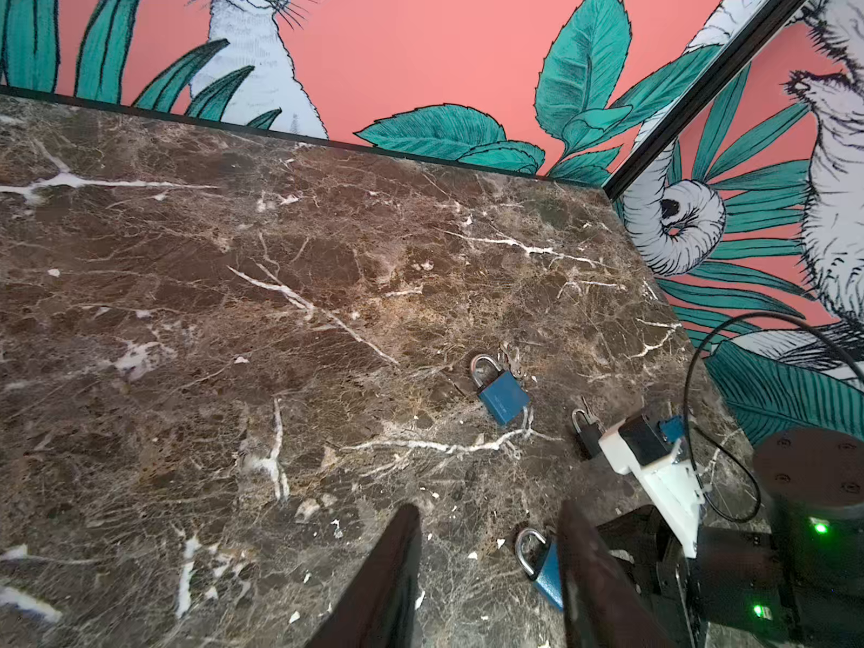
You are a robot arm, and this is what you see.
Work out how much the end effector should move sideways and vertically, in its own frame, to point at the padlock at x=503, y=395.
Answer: 24 millimeters to the right, 152 millimeters down
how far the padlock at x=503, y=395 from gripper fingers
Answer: Roughly 284 millimeters
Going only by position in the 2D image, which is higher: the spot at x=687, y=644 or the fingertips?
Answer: The fingertips
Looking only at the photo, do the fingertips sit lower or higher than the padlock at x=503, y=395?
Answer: Lower
